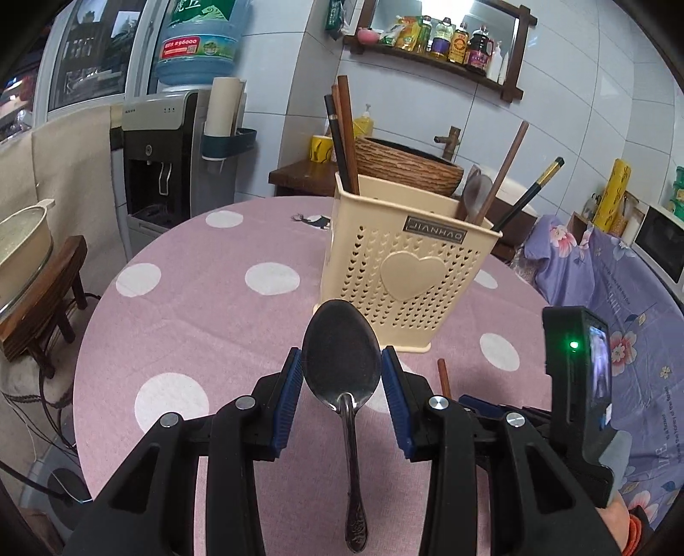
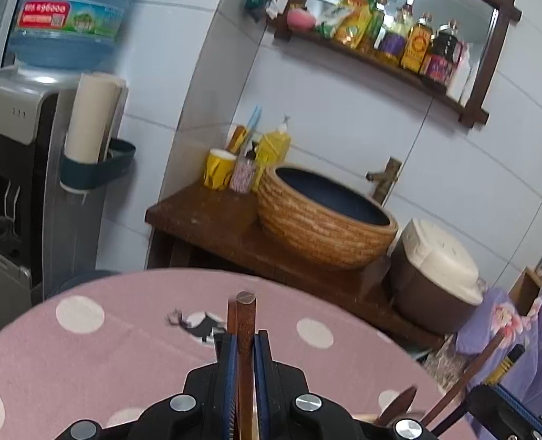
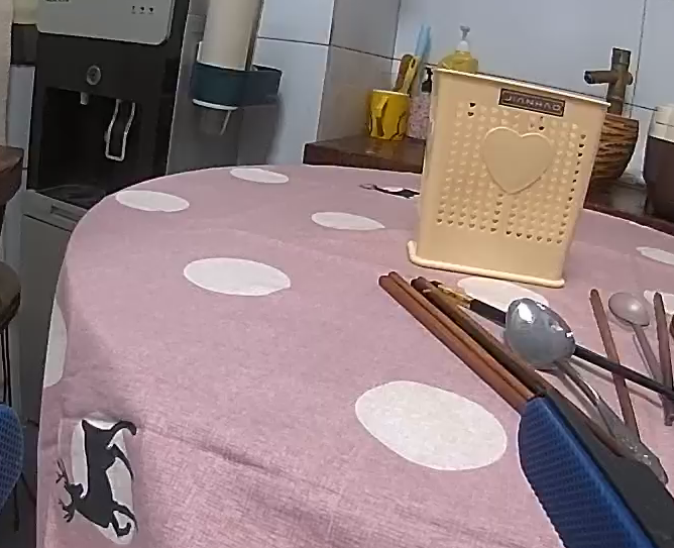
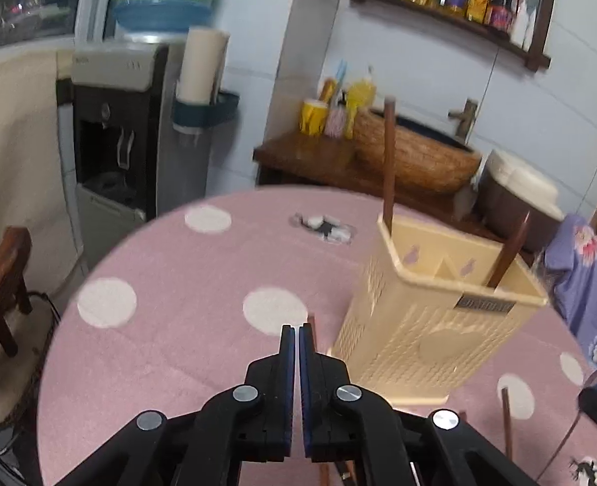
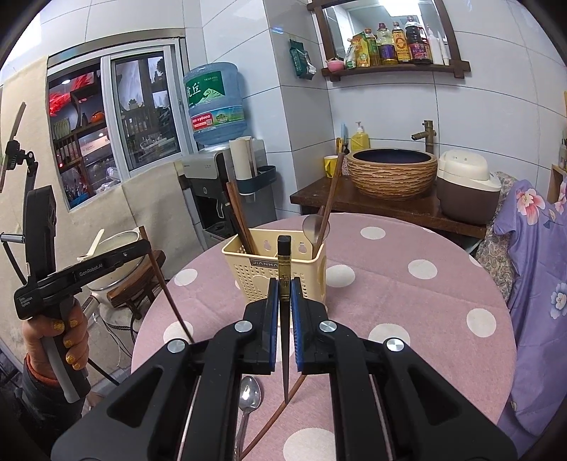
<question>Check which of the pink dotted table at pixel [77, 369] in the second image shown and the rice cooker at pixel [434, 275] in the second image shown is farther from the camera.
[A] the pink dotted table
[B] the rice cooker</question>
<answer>[B]</answer>
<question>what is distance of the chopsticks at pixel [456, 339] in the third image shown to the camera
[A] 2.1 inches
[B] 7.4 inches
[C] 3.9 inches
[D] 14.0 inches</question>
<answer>[D]</answer>
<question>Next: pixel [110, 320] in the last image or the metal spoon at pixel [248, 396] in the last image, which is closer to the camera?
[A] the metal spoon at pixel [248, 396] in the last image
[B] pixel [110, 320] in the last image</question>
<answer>[A]</answer>
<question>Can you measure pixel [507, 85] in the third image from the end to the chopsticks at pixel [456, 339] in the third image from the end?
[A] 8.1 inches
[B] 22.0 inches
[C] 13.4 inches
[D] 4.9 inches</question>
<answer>[A]</answer>
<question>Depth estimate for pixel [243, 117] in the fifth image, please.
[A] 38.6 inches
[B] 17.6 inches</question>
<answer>[A]</answer>
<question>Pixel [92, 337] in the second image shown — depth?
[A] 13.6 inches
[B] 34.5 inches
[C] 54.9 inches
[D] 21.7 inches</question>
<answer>[A]</answer>
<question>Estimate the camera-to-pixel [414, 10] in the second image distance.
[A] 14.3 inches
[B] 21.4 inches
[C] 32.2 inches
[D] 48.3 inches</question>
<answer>[C]</answer>
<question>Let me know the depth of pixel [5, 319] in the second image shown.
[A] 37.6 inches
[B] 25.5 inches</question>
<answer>[B]</answer>
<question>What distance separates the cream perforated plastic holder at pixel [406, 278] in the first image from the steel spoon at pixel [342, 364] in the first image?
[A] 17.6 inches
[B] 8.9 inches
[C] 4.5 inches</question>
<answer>[C]</answer>
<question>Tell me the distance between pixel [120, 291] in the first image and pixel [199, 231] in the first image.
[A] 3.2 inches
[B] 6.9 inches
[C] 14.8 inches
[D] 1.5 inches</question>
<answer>[B]</answer>
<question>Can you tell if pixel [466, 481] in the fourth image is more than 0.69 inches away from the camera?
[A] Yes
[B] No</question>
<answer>[A]</answer>
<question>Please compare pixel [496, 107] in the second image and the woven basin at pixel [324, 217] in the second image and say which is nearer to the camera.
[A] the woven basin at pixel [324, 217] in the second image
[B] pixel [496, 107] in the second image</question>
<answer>[A]</answer>
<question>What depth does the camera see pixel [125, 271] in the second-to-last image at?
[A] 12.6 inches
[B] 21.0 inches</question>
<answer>[A]</answer>
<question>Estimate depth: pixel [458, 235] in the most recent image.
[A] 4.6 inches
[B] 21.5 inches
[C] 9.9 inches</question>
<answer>[B]</answer>
